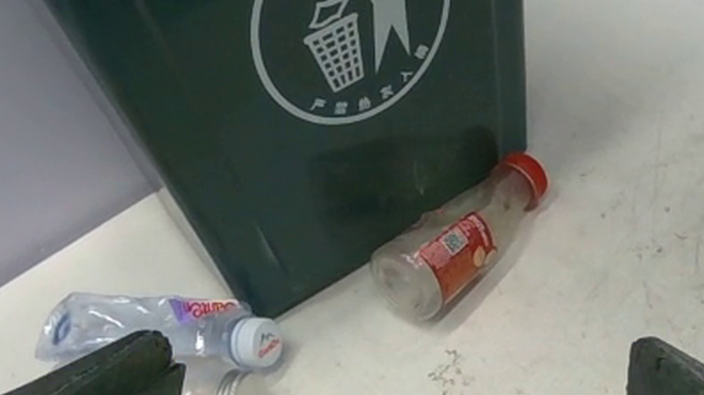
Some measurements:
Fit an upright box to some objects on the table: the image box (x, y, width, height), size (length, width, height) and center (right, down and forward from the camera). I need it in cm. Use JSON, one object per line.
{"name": "plastic bottle with red cap", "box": [372, 153, 176, 167], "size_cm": [14.9, 5.4, 5.9], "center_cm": [8.6, 2.7, 52.3]}

